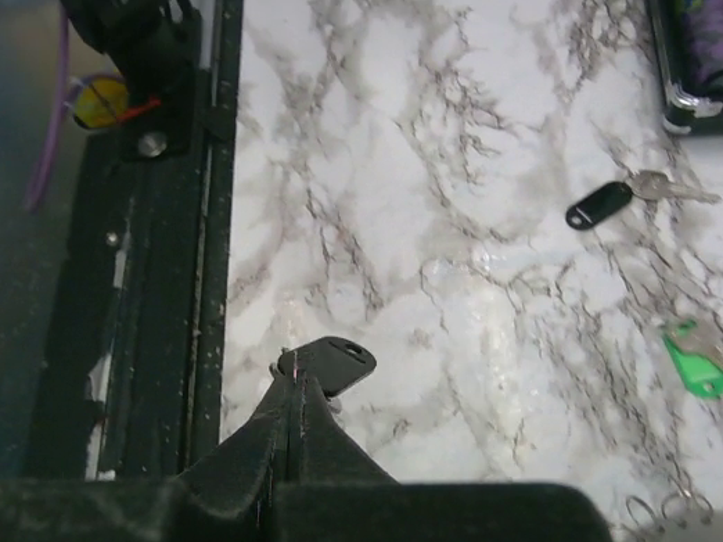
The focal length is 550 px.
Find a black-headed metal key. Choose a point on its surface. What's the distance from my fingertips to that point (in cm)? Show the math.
Where the fingertips would meet: pixel (297, 391), depth: about 14.9 cm
Black-headed metal key: pixel (612, 197), depth: about 37.1 cm
Ahead = object depth - fingertip depth = 37.1 - 14.9 = 22.2 cm
Right of the fingertips: about 20.8 cm
Down from the fingertips: about -10.3 cm
Total distance = sqrt(ahead^2 + right^2 + down^2) = sqrt(22.2^2 + 20.8^2 + (-10.3)^2) = 32.1 cm
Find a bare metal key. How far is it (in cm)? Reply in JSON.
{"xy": [653, 185], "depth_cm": 37.1}
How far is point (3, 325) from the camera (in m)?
0.46
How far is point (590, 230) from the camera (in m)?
0.37
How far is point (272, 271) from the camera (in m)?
0.42
